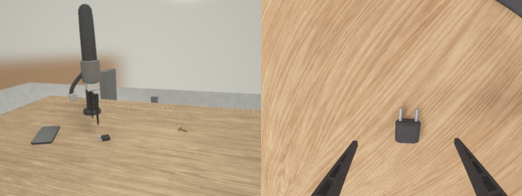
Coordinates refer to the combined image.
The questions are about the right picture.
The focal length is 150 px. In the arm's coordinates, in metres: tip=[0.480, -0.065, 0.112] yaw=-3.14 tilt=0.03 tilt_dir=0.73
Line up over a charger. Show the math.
Charger: at (407, 128)
Where the gripper would land: (406, 102)
Error right in the image ≈ 0.001 m
Error up in the image ≈ -0.026 m
Image right, in the arm's axes = (cos(yaw), sin(yaw)) = (cos(-3.14), sin(-3.14)) = (-1.000, -0.002)
Image up, in the arm's axes = (-sin(yaw), cos(yaw)) = (0.002, -1.000)
Move = error right * image right + error up * image up = 0.001 * (-1.000, -0.002) + (-0.026) * (0.002, -1.000) = (-0.001, 0.026) m
New position = tip + move = (0.480, -0.065) + (-0.001, 0.026) = (0.479, -0.039) m
Length of the move = sqrt((-0.001)^2 + 0.026^2) = 0.026 m
Already lined up (within 0.02 m)? 0.026 >= 0.02, so no
